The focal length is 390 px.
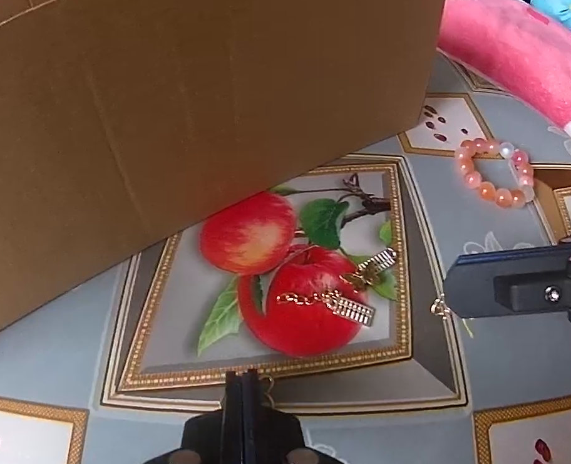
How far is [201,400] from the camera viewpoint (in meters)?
0.120

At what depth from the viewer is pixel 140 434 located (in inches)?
4.36

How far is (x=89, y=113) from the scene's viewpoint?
0.103 meters

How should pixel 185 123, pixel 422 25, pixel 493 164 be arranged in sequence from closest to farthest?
pixel 185 123 < pixel 422 25 < pixel 493 164

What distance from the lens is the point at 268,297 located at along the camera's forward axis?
0.483 ft

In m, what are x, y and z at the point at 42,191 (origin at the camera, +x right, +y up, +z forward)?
(-0.079, 0.016, 0.108)

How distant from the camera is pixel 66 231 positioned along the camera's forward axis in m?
0.125

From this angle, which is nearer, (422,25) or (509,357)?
(509,357)

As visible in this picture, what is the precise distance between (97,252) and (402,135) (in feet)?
0.583

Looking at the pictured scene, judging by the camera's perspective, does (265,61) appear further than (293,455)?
Yes

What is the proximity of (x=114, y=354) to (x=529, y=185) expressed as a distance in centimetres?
22.3

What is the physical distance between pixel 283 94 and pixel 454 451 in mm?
146

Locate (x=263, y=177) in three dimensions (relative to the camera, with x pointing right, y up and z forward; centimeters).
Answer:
(-1.0, 2.5, 17.6)

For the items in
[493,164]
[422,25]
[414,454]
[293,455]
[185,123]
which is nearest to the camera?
[293,455]

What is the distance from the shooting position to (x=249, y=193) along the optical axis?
0.178 metres

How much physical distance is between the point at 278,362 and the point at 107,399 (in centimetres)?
6.4

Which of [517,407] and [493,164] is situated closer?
[517,407]

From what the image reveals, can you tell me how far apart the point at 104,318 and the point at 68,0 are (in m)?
0.118

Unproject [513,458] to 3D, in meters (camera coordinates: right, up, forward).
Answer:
(0.087, -0.076, 0.104)

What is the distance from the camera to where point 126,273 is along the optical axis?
153 millimetres

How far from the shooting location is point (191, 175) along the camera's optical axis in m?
0.148

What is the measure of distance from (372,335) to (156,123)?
0.354 ft

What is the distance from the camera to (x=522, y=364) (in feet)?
0.421
